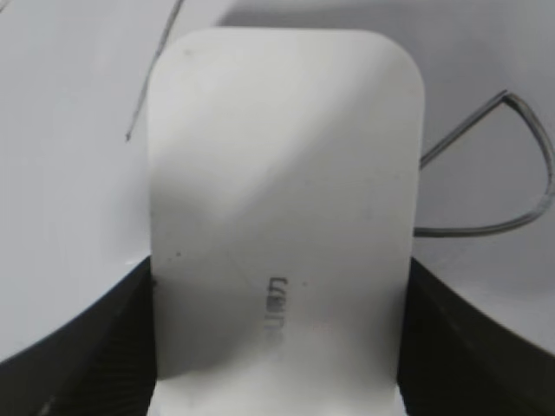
Along the camera's viewing axis, the eraser located at <286, 173> is 9.3 cm out.
Along the camera's viewing axis, the spot at pixel <419, 55> is 12.6 cm out.
Along the camera's viewing axis, the spot at pixel <68, 42> is 12.9 cm out.
Along the camera's viewing axis, the spot at pixel <147, 66> is 12.9 cm out.
Along the camera's viewing axis, the spot at pixel <66, 382> is 6.4 cm out.
Along the camera's viewing axis, the spot at pixel <154, 349> is 10.3 cm out.
